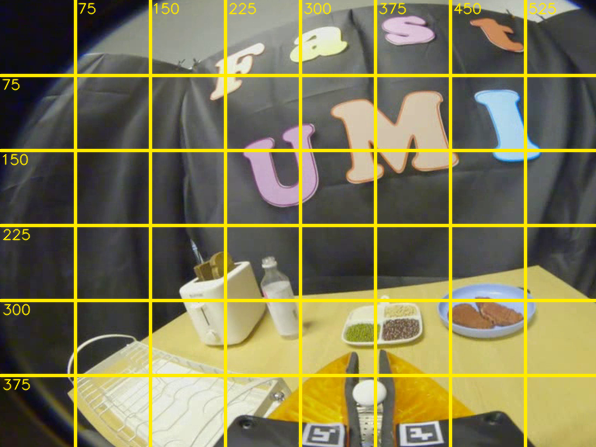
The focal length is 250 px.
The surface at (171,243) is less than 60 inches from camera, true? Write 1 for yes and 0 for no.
1
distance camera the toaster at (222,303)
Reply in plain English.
Judging by eye, the toaster at (222,303) is 20.6 inches from the camera.
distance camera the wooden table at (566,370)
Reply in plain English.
Along the camera's viewing axis, the wooden table at (566,370) is 4.9 inches out.
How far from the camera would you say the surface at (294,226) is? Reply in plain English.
In this image, the depth of the surface at (294,226) is roughly 36.9 inches.
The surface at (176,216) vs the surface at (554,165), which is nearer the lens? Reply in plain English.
Comparing the surface at (176,216) and the surface at (554,165), the smaller distance from the camera belongs to the surface at (554,165).
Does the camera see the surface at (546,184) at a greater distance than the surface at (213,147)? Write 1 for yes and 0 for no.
0
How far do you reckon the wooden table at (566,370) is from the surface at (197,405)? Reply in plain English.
The distance of the wooden table at (566,370) from the surface at (197,405) is about 22.4 inches.
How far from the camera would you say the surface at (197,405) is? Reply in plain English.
The image puts the surface at (197,405) at a depth of 11.5 inches.
